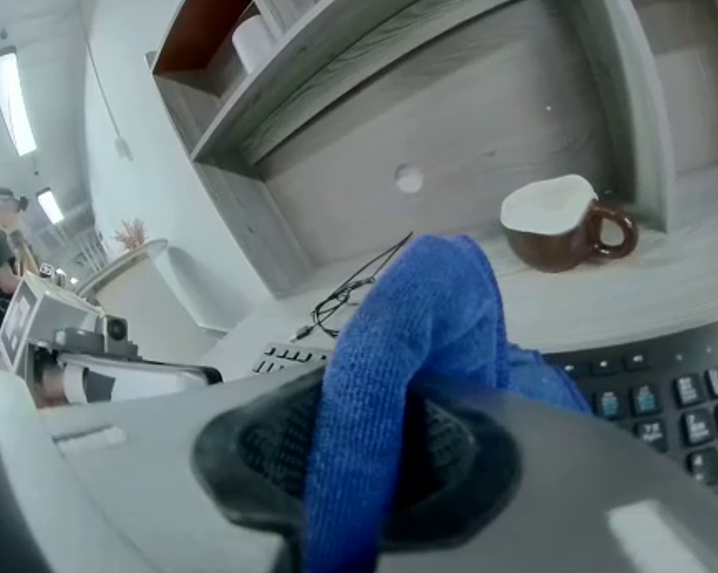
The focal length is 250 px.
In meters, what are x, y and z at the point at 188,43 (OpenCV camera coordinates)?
(-0.332, -0.437, 0.278)

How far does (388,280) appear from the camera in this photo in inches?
3.79

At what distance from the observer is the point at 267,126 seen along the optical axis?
400 millimetres

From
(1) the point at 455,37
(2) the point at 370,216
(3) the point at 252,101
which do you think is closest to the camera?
(1) the point at 455,37

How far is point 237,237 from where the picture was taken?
461mm

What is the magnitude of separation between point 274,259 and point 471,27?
535 millimetres

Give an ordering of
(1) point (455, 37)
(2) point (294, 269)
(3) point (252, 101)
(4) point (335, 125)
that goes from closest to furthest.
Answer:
(1) point (455, 37), (3) point (252, 101), (4) point (335, 125), (2) point (294, 269)

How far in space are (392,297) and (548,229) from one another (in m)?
0.18

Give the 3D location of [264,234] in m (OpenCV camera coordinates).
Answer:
(-0.205, -0.108, 0.511)

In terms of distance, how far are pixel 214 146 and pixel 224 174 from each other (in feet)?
0.21

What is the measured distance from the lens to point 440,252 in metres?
0.10

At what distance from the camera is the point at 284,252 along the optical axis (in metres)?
0.55

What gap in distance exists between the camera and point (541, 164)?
0.27 m

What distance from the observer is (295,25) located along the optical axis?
0.17 m

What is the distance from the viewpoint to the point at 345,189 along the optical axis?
1.446ft

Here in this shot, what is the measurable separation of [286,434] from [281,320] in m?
0.38

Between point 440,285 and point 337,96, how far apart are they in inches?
14.68

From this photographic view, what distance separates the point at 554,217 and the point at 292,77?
378mm

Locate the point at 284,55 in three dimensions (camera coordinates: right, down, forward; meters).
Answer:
(-0.092, -0.268, 0.212)

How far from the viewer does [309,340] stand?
338mm

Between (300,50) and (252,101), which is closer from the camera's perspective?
(300,50)

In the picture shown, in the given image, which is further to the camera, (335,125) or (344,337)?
(335,125)

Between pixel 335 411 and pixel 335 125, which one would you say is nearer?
pixel 335 411
